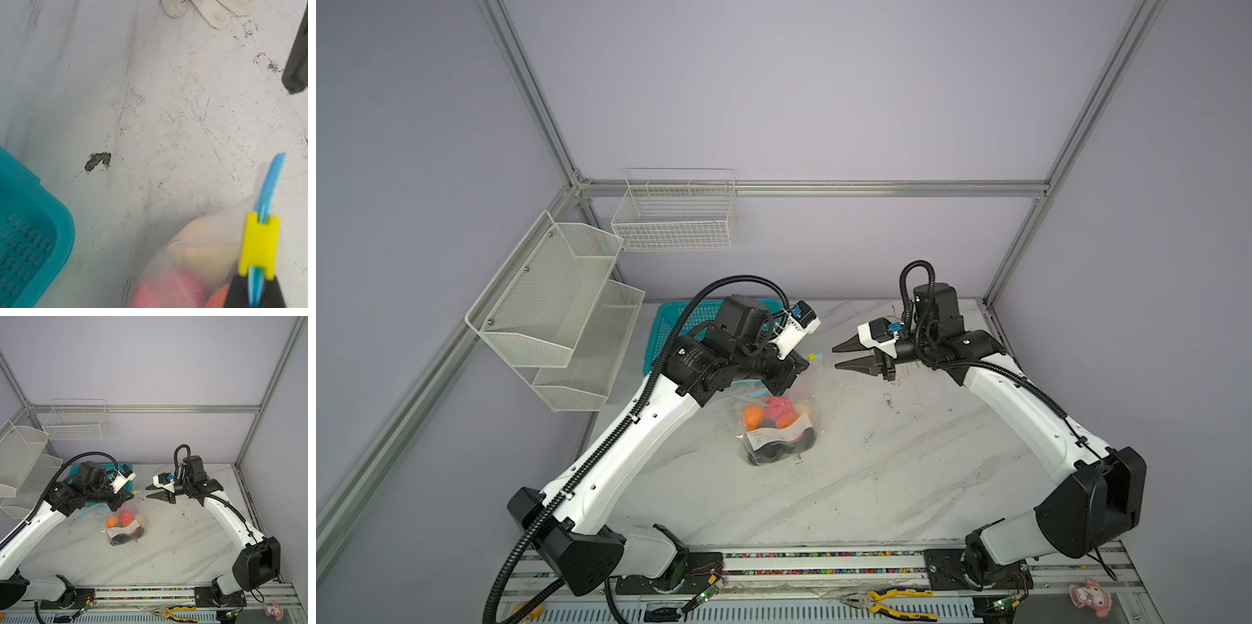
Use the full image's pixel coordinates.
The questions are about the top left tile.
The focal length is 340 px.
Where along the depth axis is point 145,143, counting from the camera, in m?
0.445 metres

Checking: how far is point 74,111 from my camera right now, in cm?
47.5 centimetres

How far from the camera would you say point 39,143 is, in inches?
18.5 inches

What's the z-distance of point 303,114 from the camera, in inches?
16.2 inches

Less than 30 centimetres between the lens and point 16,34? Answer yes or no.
No

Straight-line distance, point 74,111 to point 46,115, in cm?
3.3 centimetres

